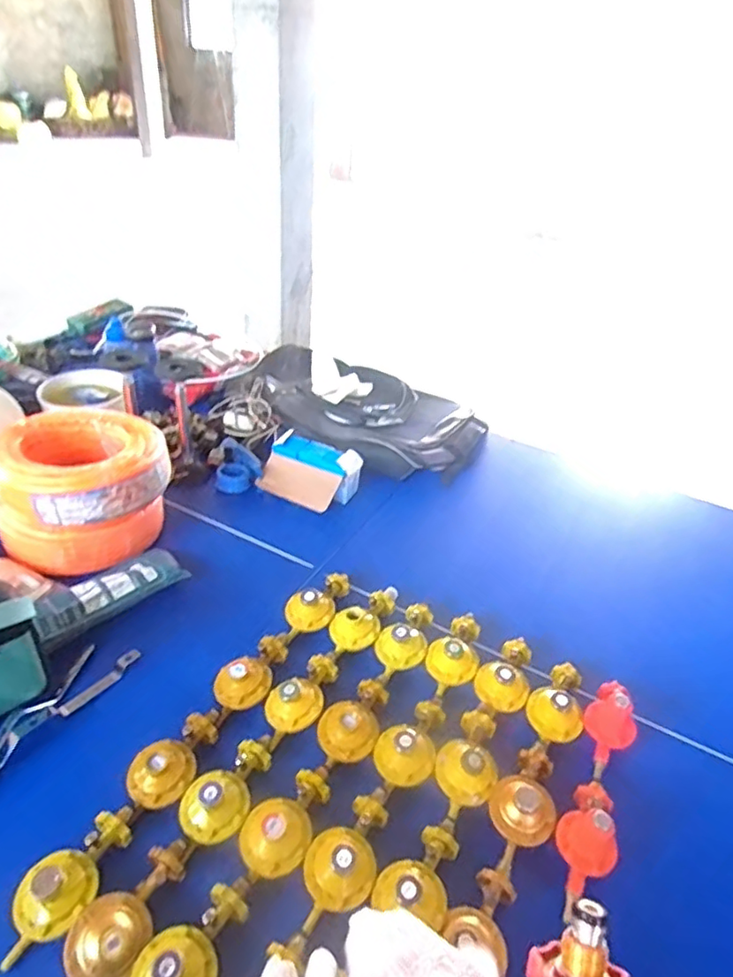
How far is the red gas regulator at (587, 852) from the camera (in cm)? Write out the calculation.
Edge pixels: (594, 781), (565, 923)
Real size ≈ 17.6 cm
Size in the image = sqrt((594 - 565)^2 + (923 - 781)^2) = 145 px
Focal length ≈ 600 px
Depth = focal length * real size / size in the image = 600 * 17.6 / 145 = 72.8 cm
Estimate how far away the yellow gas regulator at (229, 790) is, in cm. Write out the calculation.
Edge pixels: (265, 736), (202, 846)
Real size ≈ 16.4 cm
Size in the image = sqrt((265 - 202)^2 + (846 - 736)^2) = 127 px
Depth = focal length * real size / size in the image = 600 * 16.4 / 127 = 77.5 cm
